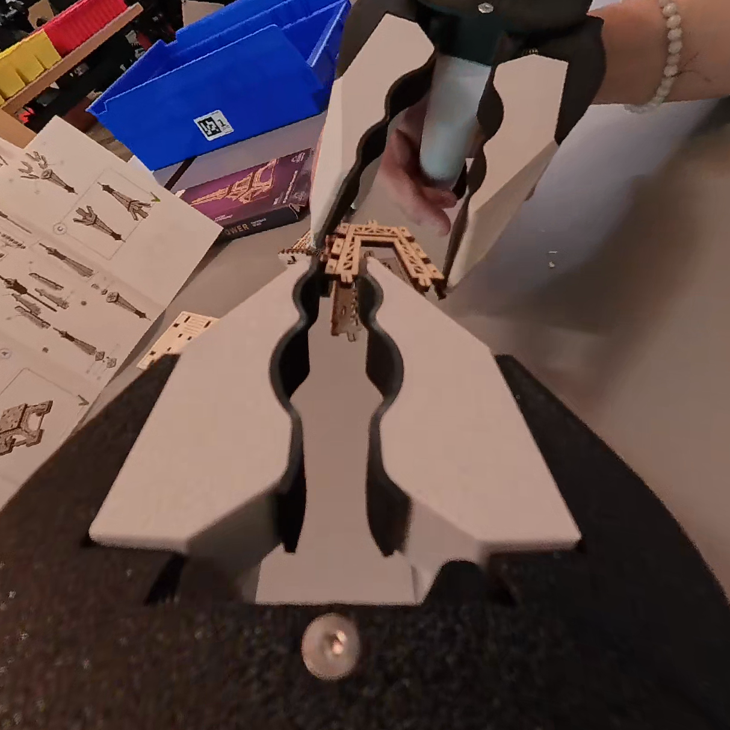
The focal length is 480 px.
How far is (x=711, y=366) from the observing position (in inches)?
8.21

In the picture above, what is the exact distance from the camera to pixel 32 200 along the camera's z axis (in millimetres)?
358

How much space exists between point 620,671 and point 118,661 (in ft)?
0.165

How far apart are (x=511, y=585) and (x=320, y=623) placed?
0.080 ft

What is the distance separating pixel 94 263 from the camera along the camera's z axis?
0.373m

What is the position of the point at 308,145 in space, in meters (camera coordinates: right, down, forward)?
(-0.061, -0.232, 0.480)

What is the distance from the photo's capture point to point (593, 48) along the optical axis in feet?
0.576

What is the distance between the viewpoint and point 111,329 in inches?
14.34

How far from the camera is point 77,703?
48 millimetres

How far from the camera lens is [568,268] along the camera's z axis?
0.869 feet

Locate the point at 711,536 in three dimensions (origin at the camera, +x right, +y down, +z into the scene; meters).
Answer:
(0.115, 0.055, 0.178)

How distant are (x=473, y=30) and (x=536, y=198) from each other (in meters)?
0.143

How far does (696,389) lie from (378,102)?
0.554 feet

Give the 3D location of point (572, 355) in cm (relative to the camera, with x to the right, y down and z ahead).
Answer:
(9.6, -0.7, 23.5)

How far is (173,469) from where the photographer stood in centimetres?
7.3

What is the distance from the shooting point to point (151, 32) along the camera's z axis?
3.222 metres
